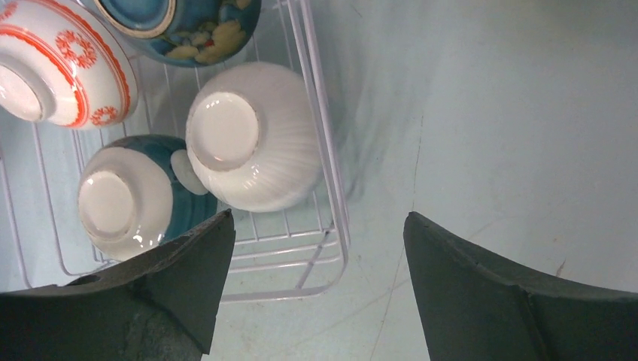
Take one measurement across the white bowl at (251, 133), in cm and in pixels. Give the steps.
True span ≈ 10.5 cm
Edges: (236, 66), (265, 211)
Span in the image = sqrt((265 - 236)^2 + (211 - 66)^2) = 148 px
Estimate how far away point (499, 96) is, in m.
0.246
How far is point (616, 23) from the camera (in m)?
0.225
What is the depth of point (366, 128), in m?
0.275
